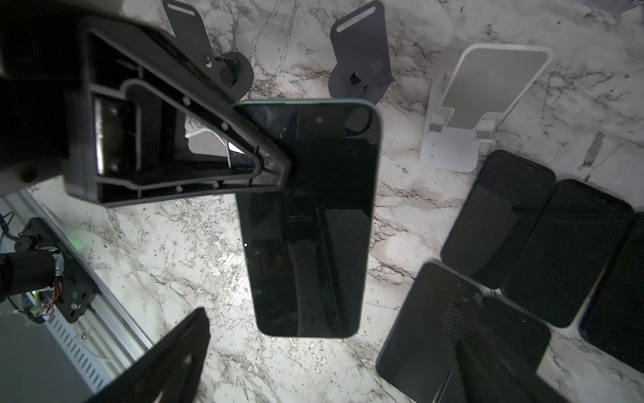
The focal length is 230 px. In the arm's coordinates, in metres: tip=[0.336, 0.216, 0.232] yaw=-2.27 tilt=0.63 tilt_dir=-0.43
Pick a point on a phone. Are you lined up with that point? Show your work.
Phone: at (307, 224)
Going straight down, the gripper lands at: (323, 294)
Offset right in the picture ~ -0.005 m
Offset up in the picture ~ 0.038 m
Picture right, in the arm's axes = (cos(yaw), sin(yaw)) = (cos(-2.27), sin(-2.27)) = (-0.644, -0.765)
Picture up, in the arm's axes = (-sin(yaw), cos(yaw)) = (0.765, -0.644)
Move = offset right * picture right + offset up * picture up = -0.005 * (-0.644, -0.765) + 0.038 * (0.765, -0.644) = (0.032, -0.021) m
Target = tip + move = (0.336, 0.216) + (0.032, -0.021) = (0.368, 0.195) m
Length of the move = sqrt(0.032**2 + (-0.021)**2) = 0.038 m
Lined up (within 0.02 m)? 0.038 >= 0.02, so no
